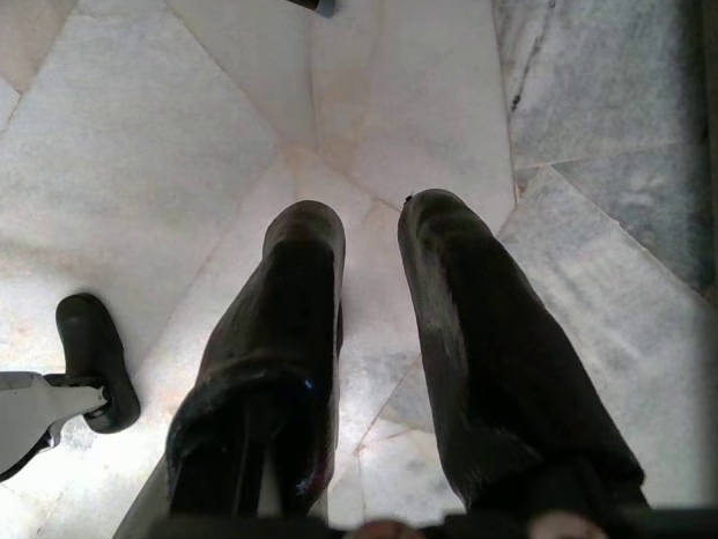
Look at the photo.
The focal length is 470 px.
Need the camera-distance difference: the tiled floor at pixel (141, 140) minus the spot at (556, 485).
~536 mm.
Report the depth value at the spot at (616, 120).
~622 mm.
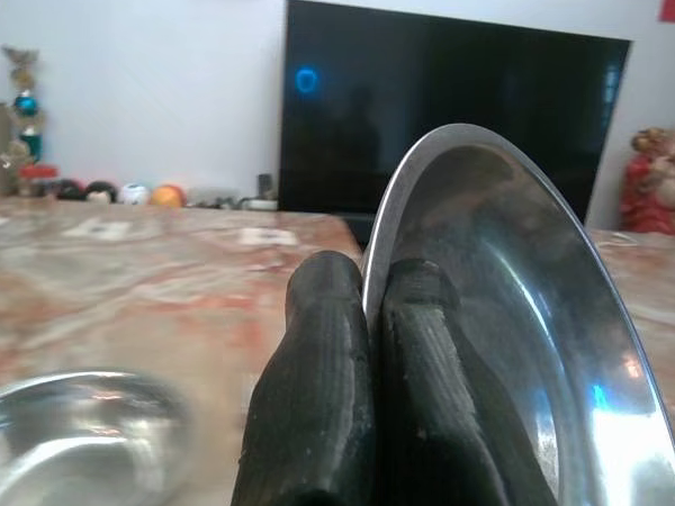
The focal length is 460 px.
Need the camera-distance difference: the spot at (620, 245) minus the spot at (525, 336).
~778 mm.
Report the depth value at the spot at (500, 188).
~183 mm.
